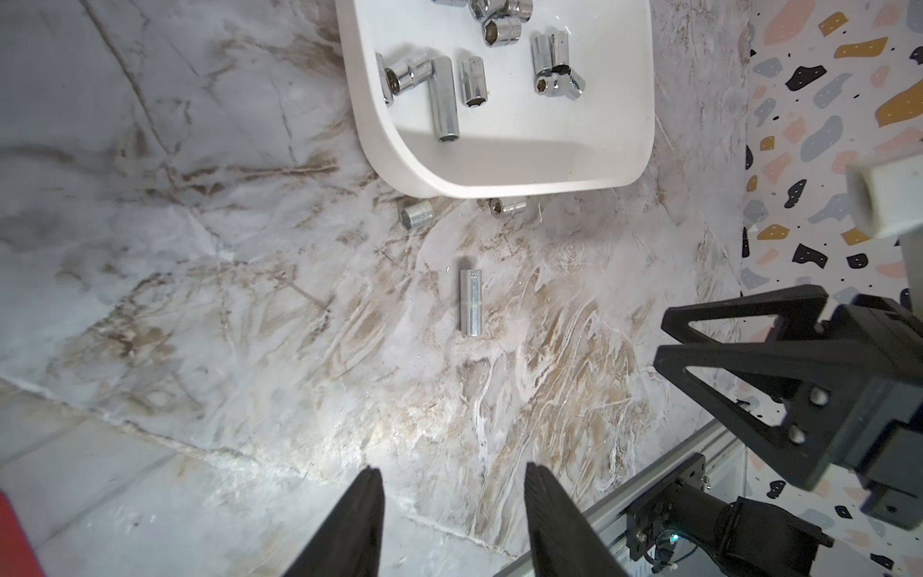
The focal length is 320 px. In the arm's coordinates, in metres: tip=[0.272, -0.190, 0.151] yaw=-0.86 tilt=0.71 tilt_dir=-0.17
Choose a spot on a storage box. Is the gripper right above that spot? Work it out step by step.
Storage box: at (499, 188)
Where the gripper would land: (340, 376)
Gap right in the picture ≈ 0.071 m
Gap up in the picture ≈ 0.106 m
Picture right, in the arm's axes = (cos(yaw), sin(yaw)) = (cos(-0.86), sin(-0.86)) = (0.652, -0.758)
Picture up, in the arm's axes = (-sin(yaw), cos(yaw)) = (0.758, 0.652)
Move = gap right × picture right + gap up × picture up = 0.071 × (0.652, -0.758) + 0.106 × (0.758, 0.652) = (0.127, 0.015) m
New position = tip + move = (0.272, -0.190) + (0.127, 0.015) = (0.399, -0.175) m
Distance to move = √(0.127² + 0.015²) = 0.128 m
Lined up (within 0.02 m)? 0.128 ≥ 0.02, so no
